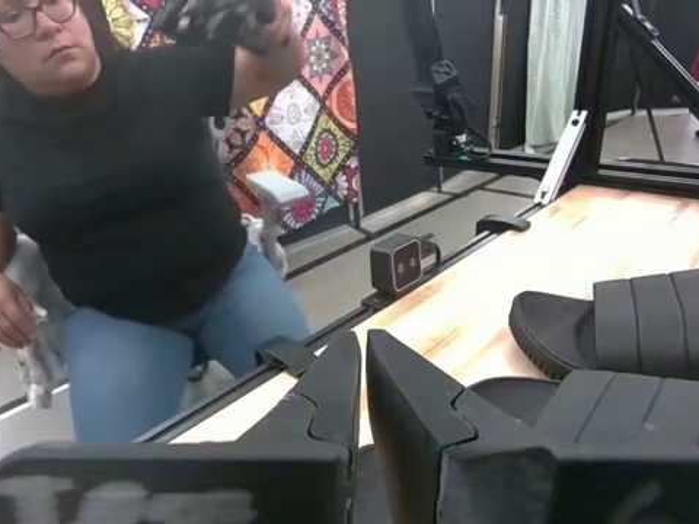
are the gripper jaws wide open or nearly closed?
nearly closed

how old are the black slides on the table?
can't tell from the photo

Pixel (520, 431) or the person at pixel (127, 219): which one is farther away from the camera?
person at pixel (127, 219)

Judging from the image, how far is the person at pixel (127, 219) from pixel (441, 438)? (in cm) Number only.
57.7

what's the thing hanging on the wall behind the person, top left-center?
It's a colorful patchwork-patterned cloth.

